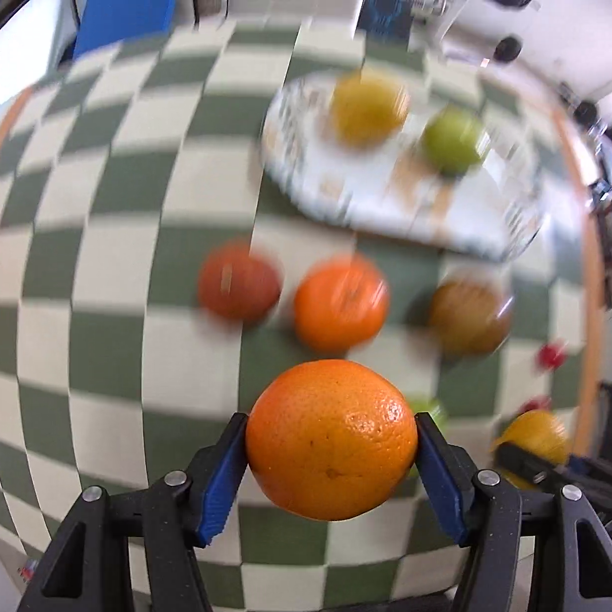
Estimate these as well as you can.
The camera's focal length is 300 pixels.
Q: Give your best guess for how wide the tangerine located at [342, 303] is. Use mm. Number only.
A: 69
Q: Depth check: which is nearer the camera, the bright orange located at [332, 440] or the green-and-white checkered cloth located at [79, 308]?
A: bright orange
Q: Tell me the distance from the camera to the plate located at [406, 219]. Use mm. Number only.
A: 224
Q: distance from camera to the yellow fruit located at [369, 107], in mm? Number only.
A: 186
Q: What depth does the camera see the dark red fruit located at [240, 281] at, in mm? Number only.
A: 171
